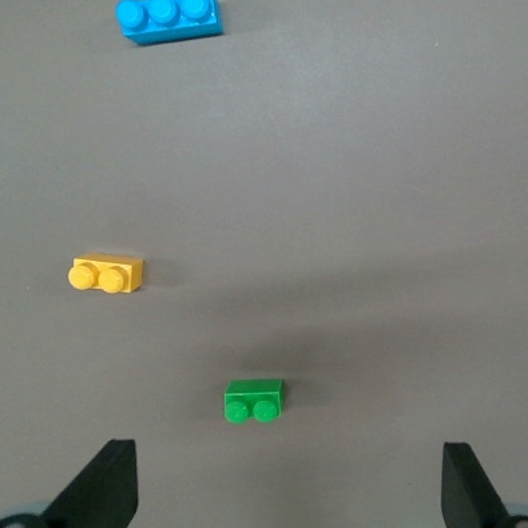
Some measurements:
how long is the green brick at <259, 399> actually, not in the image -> Roughly 6.6 centimetres at its longest.
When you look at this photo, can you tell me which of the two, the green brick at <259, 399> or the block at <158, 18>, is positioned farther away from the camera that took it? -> Looks like the green brick.
